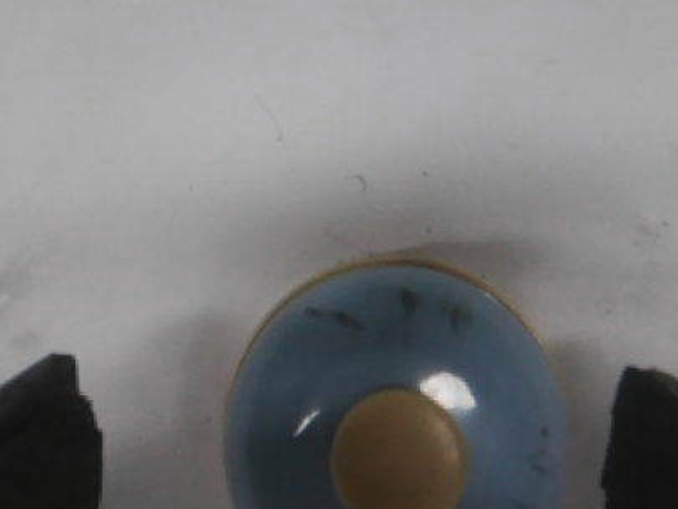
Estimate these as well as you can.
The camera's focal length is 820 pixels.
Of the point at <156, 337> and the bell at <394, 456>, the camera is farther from the point at <156, 337>.
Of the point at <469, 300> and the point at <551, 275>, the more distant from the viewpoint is the point at <551, 275>.
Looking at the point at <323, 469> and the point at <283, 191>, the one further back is the point at <283, 191>.
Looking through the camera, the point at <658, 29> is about 0.172 m away.
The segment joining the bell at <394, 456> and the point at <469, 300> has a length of 0.030 m.
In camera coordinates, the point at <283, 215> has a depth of 0.172 m.
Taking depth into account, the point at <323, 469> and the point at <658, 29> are 0.116 m apart.
